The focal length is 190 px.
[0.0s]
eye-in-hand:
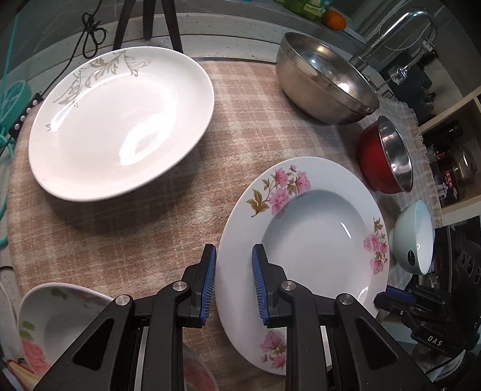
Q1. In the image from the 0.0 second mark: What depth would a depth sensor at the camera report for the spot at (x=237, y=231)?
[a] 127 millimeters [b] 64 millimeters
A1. a

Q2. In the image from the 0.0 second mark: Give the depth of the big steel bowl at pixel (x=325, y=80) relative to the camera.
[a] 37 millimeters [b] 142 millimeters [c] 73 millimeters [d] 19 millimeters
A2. b

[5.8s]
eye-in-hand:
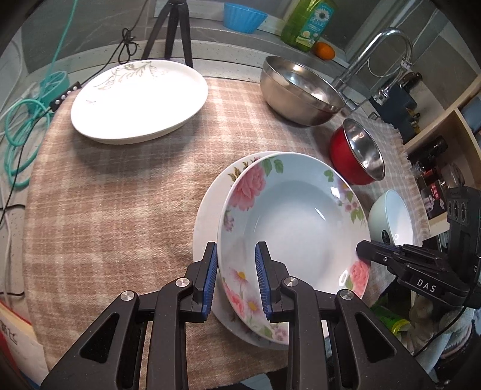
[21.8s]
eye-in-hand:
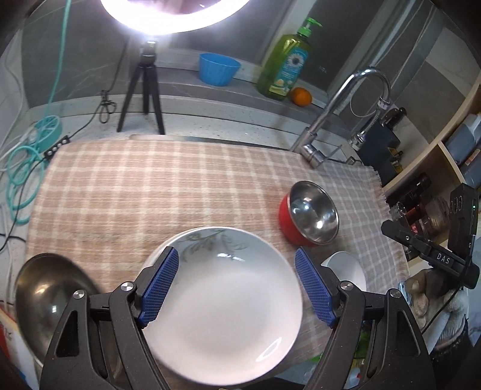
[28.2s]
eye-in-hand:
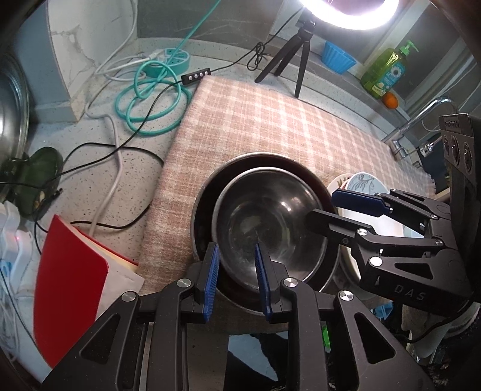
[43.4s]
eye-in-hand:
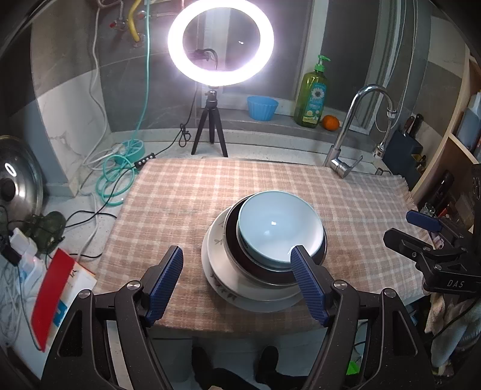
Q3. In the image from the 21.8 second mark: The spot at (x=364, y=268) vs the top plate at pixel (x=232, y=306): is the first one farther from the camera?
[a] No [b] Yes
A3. b

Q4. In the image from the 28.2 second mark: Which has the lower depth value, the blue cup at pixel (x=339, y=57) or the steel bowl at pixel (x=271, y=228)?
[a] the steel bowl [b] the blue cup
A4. a

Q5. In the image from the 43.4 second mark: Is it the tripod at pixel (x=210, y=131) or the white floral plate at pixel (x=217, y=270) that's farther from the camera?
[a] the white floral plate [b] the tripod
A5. b

